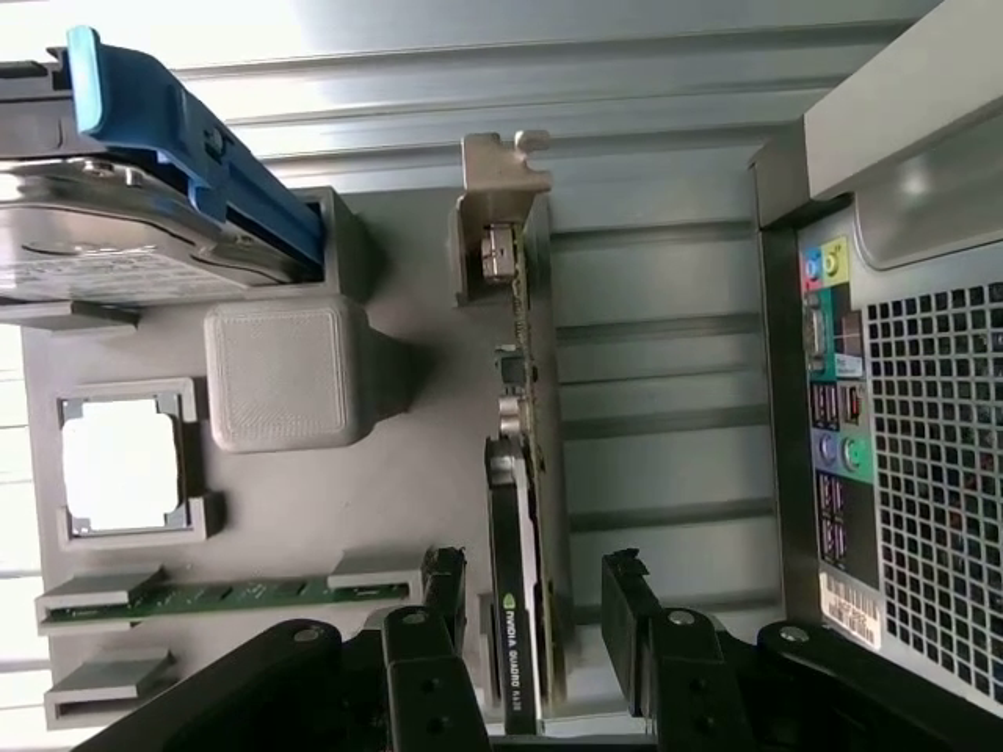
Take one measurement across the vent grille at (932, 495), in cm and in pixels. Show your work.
Physical size ≈ 11.1 cm
Edges: (932, 292), (932, 660)
Size in the image = 660 - 292 = 368 px
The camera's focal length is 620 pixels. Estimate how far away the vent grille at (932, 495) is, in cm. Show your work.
Depth = focal length × physical size / size in the image = 620 × 11.1 / 368 = 18.7 cm
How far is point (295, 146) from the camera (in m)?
0.26
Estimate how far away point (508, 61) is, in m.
0.26
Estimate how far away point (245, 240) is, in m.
0.16
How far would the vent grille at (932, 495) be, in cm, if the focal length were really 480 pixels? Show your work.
Depth = focal length × physical size / size in the image = 480 × 11.1 / 368 = 14.5 cm
